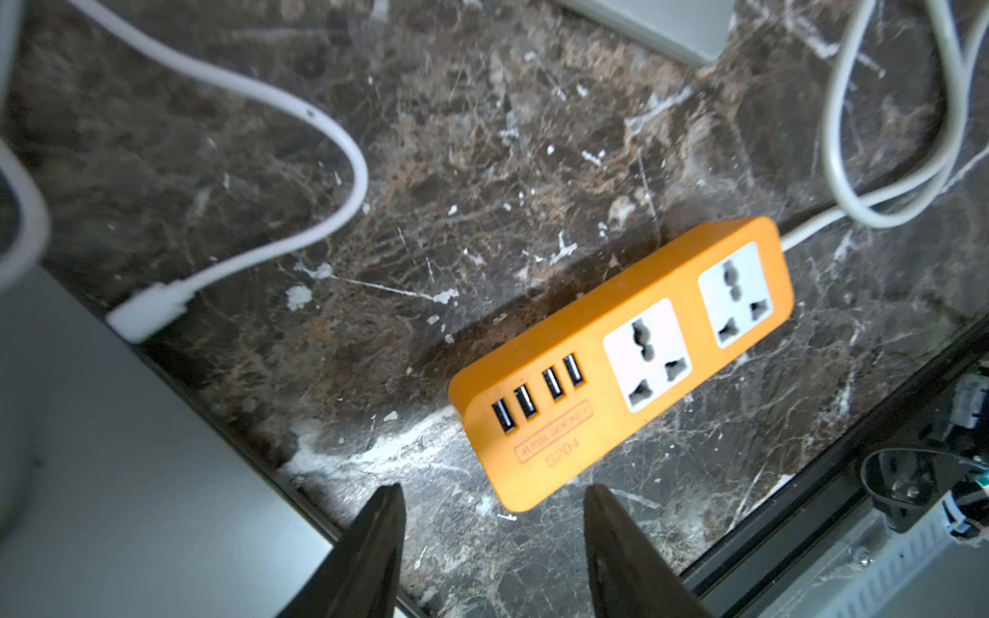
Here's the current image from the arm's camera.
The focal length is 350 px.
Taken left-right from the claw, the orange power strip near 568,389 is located 1.2 inches right.
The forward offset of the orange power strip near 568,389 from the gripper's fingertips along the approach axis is 1.7 inches.
